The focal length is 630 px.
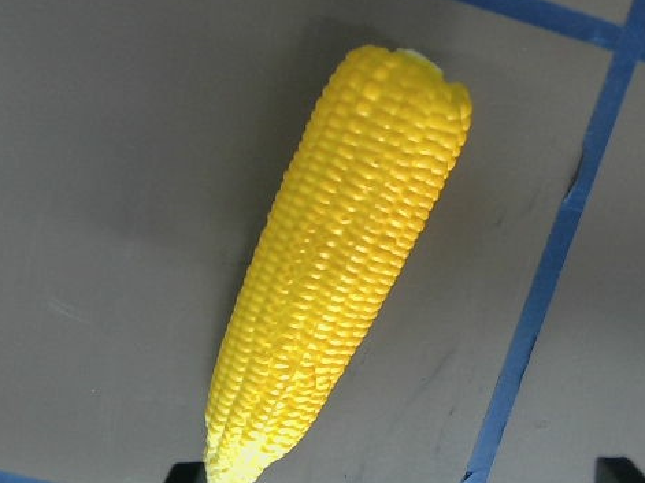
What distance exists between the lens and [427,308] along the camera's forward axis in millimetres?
256

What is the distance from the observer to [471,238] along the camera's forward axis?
250mm

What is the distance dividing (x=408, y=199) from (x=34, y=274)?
0.15 m

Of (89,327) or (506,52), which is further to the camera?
(89,327)

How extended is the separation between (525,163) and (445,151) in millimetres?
55

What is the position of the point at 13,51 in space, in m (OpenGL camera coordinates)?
(-0.112, 0.069, -0.235)

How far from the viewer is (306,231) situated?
0.682 ft

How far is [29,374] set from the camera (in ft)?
0.85

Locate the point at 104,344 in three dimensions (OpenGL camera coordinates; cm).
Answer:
(-8.7, -4.1, -25.8)

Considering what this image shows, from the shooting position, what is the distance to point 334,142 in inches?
8.01

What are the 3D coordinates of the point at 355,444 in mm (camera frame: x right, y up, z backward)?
(14, -86, -268)

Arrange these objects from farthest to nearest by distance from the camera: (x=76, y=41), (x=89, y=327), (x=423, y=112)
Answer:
(x=89, y=327), (x=76, y=41), (x=423, y=112)

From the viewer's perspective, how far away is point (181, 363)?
0.26 meters

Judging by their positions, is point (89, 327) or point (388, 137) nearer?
point (388, 137)

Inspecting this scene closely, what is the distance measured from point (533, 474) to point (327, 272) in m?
0.14

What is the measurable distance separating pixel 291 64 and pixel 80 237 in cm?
10.5

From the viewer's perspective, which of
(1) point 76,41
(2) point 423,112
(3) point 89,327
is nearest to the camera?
(2) point 423,112

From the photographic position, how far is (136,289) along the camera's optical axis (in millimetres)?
253

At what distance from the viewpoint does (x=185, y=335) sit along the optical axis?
25.8 centimetres

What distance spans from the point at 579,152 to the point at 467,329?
0.08 m

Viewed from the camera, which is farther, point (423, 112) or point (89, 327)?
point (89, 327)

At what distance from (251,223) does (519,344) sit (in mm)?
121

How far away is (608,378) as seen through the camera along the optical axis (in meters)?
0.26
